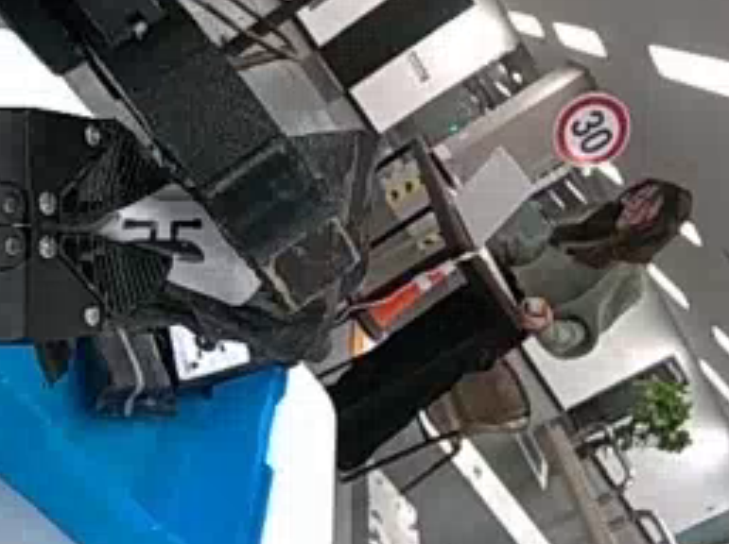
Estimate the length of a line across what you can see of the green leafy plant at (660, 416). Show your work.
Physical span ≈ 60.6 cm
Edge pixels: (631, 416), (687, 416)
Span in the image = 687 − 631 = 56 px
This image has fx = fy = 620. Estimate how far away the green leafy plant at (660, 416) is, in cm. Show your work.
Distance from the camera = focal length × physical span ÷ span in the image = 620 × 60.6 ÷ 56 = 670.9 cm
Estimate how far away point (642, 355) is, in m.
6.859
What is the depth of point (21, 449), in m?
0.330
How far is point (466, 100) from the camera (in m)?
7.084
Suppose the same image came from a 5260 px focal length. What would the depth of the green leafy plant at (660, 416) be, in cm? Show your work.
Distance from the camera = focal length × physical span ÷ span in the image = 5260 × 60.6 ÷ 56 = 5692.1 cm
